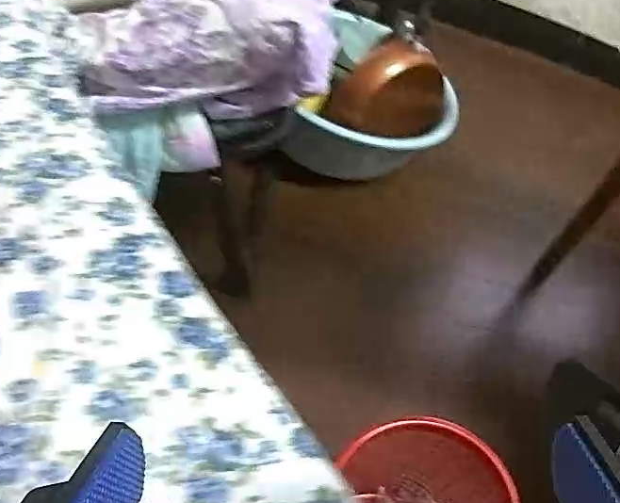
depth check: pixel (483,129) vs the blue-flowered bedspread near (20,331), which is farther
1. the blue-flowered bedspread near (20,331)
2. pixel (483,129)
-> 2
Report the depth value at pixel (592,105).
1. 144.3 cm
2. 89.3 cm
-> 1
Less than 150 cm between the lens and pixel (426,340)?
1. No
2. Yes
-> 2
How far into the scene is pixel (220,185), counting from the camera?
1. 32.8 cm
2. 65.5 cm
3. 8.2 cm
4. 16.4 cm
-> 2
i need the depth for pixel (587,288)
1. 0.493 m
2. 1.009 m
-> 2
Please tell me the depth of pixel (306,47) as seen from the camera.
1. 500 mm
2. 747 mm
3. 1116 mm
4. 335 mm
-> 1
